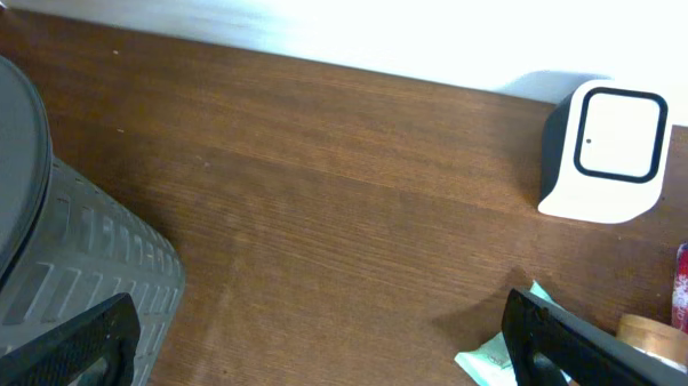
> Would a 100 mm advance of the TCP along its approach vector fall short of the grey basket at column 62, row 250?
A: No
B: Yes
A
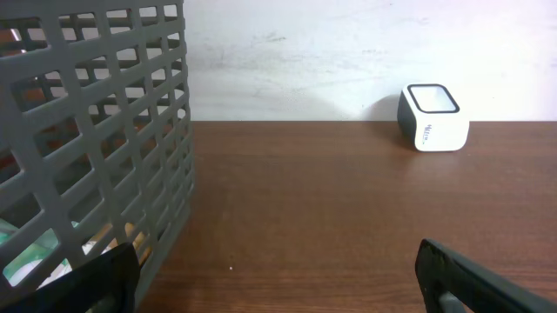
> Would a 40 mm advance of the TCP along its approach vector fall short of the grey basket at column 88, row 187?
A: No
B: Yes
B
